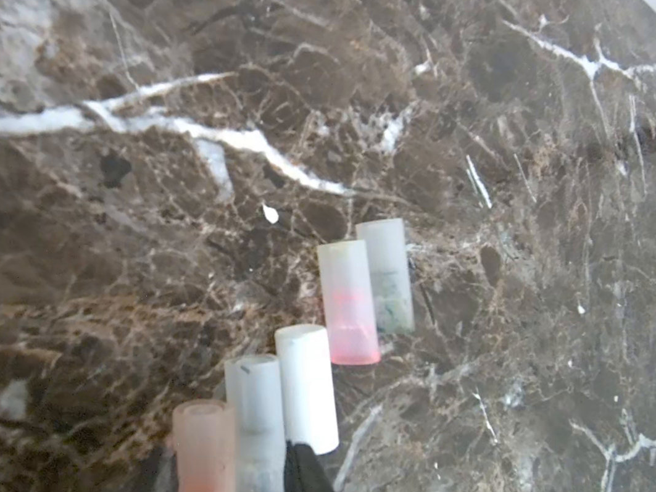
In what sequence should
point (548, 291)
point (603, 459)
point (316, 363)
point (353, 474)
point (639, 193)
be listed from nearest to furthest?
point (316, 363) < point (353, 474) < point (548, 291) < point (603, 459) < point (639, 193)

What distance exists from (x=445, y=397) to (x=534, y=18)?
0.210m

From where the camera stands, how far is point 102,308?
0.304ft

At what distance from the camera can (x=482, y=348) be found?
20.0cm

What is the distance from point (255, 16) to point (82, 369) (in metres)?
0.113

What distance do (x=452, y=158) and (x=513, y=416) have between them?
0.363 ft

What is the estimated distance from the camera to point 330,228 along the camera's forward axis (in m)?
0.147

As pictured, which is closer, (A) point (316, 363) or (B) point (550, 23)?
(A) point (316, 363)

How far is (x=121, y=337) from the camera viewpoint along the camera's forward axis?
9.5 centimetres

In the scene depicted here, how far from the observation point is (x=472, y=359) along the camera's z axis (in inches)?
7.66

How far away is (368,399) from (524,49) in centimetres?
20.5

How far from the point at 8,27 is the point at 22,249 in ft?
0.164

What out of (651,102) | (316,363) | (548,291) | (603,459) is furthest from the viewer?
(651,102)

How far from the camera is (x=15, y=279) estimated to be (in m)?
0.080

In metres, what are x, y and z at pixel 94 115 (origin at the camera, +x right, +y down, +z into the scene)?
(-0.060, -0.031, 0.095)

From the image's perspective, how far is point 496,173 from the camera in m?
0.222

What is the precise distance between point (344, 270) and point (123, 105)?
0.080 m

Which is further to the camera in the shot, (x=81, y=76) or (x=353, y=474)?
(x=353, y=474)

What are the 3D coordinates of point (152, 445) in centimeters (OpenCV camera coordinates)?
(-4.5, 4.7, 9.9)

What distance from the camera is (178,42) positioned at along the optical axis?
113 millimetres

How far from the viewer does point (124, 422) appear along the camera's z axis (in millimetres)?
94

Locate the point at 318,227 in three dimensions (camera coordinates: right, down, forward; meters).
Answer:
(-0.005, -0.006, 0.143)

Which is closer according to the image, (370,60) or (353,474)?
(353,474)
